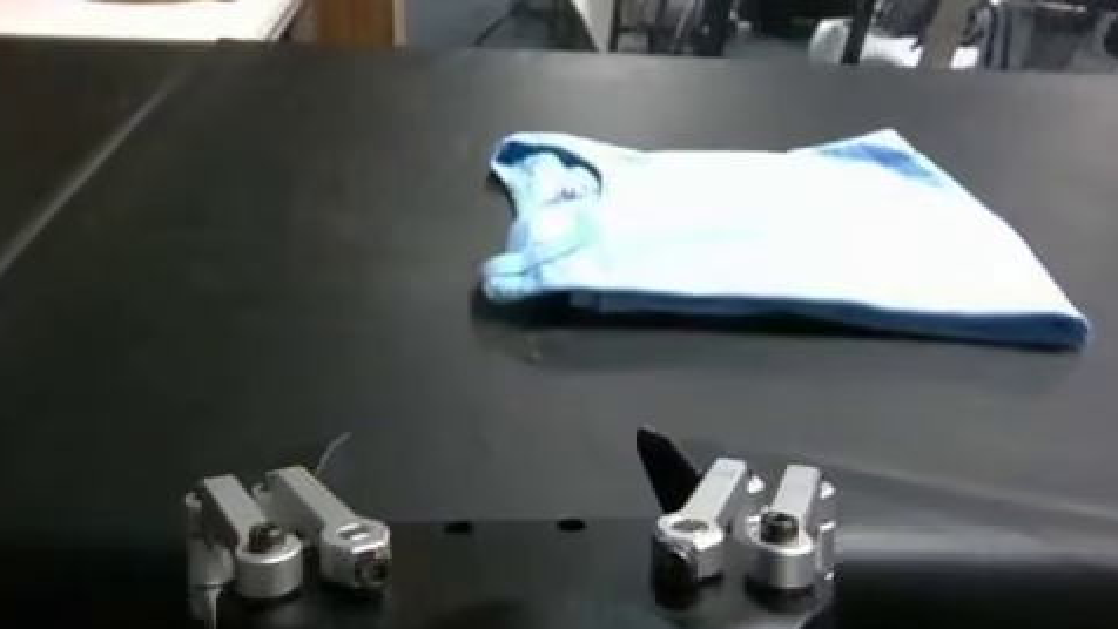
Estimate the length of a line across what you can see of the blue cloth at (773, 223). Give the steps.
Physical size ≈ 28.5 cm
Opposite edges: (514, 203), (1022, 243)
Size in pixels = √((1022 − 514)² + (243 − 203)²) = 510 px
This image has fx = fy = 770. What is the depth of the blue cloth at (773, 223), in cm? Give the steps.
Distance from the camera = focal length × physical size / size in pixels = 770 × 28.5 / 510 = 43.0 cm
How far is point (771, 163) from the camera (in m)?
0.503
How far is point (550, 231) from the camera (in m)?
0.423
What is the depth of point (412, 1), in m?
4.044
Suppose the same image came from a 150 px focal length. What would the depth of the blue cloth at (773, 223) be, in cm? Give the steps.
Distance from the camera = focal length × physical size / size in pixels = 150 × 28.5 / 510 = 8.4 cm
